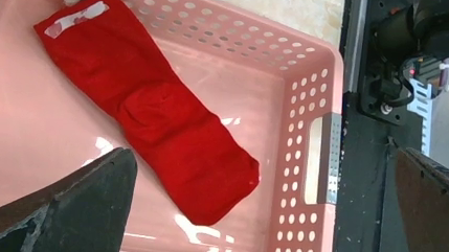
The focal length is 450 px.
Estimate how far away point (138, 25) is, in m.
0.380
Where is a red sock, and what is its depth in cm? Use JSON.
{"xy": [99, 44], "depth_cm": 37.3}
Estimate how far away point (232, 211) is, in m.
0.415
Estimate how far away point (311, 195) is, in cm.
39.4
